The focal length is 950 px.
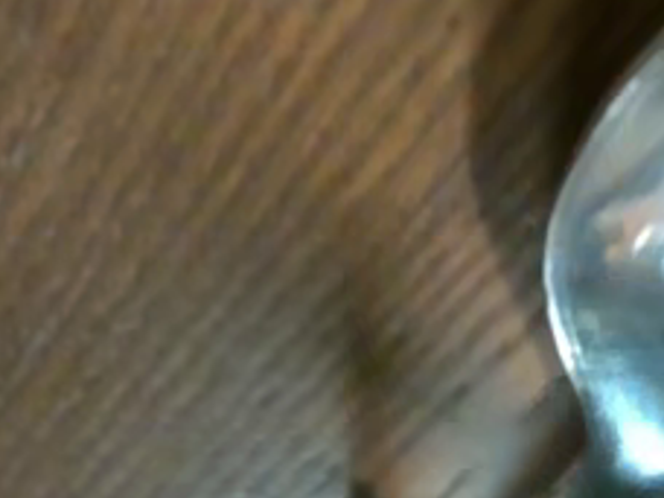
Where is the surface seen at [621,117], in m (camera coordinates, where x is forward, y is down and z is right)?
(0.069, -0.010, 0.022)

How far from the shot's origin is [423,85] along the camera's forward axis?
7.7cm

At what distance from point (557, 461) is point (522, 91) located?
1.52 inches

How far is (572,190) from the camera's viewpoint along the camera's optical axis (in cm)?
7.4

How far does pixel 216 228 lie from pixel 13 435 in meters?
0.037

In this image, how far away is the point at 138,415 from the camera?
103mm

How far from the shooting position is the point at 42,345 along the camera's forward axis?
10.0 cm

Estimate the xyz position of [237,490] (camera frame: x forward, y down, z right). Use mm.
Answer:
(106, 26, -9)

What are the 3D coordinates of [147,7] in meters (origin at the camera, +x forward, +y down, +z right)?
(0.079, -0.019, -0.014)

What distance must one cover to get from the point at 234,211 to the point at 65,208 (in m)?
0.015

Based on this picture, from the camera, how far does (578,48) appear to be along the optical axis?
72 mm

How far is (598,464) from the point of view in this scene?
0.295 ft

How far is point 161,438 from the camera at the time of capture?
0.105m

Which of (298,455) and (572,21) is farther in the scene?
(298,455)

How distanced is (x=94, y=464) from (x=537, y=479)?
47 mm

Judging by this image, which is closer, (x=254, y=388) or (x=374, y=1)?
(x=374, y=1)

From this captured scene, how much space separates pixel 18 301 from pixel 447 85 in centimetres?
4.7

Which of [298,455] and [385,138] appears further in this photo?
[298,455]

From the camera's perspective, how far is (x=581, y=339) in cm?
8.0

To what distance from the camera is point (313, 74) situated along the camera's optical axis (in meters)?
0.079
